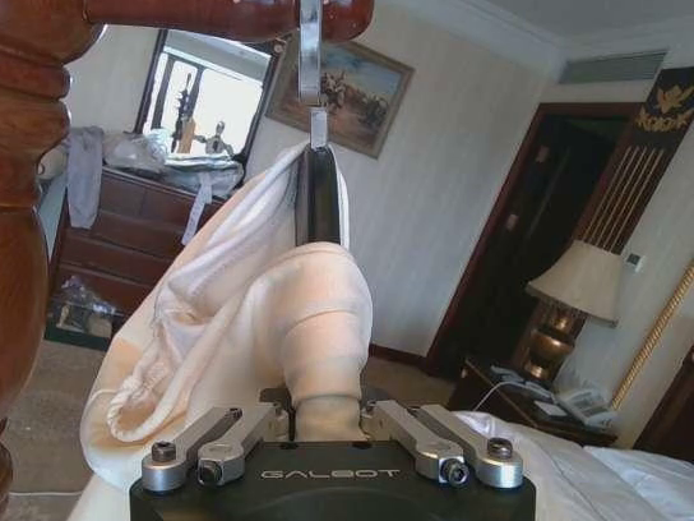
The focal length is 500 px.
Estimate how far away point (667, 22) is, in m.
2.597
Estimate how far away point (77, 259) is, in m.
2.770
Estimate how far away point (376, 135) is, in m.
3.348
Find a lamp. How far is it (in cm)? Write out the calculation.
Pixel: (582, 282)
Opposite edges: (531, 340), (620, 259)
Span in the image = √((620 − 531)² + (340 − 259)²) = 120 px
Real span ≈ 55.7 cm
Distance from the camera = focal length × real span ÷ span in the image = 500 × 55.7 ÷ 120 = 232.1 cm
